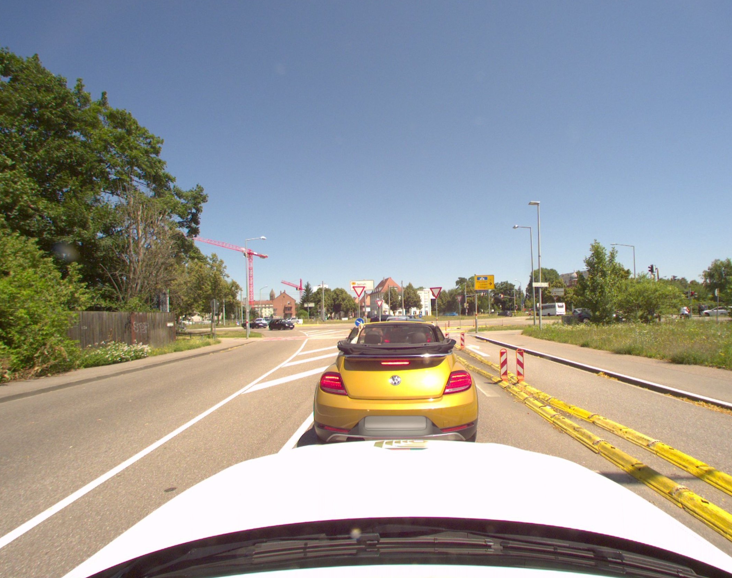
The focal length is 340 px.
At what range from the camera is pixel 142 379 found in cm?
1002

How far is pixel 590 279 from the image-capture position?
72.0ft

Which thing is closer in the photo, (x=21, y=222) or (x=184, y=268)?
(x=21, y=222)

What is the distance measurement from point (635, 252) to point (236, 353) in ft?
164

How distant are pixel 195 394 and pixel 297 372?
2.73m

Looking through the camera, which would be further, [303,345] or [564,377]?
[303,345]

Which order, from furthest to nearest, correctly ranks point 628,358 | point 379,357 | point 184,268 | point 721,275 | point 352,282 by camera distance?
point 721,275 > point 184,268 > point 352,282 > point 628,358 > point 379,357

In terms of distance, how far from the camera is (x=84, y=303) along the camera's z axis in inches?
574

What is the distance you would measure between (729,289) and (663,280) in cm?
482

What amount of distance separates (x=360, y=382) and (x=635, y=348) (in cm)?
1054

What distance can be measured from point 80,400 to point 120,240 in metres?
14.4

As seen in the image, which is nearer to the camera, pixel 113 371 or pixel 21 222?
pixel 113 371

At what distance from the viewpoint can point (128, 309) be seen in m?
17.0

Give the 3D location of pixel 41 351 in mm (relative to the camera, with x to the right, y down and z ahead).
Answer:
(-9516, 1868, 10819)

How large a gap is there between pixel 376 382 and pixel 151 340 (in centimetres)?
1755

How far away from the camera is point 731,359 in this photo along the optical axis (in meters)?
6.83

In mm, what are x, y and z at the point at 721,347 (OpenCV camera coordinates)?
(8584, 1384, 7242)

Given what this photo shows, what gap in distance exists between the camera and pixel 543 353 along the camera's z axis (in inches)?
432

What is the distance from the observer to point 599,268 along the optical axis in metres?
22.1

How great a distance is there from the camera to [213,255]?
39000 millimetres

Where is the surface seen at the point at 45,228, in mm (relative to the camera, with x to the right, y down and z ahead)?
(-14407, -2624, 16965)

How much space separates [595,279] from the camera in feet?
74.2

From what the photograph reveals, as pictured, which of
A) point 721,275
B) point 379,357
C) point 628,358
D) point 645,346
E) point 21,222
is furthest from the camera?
point 721,275
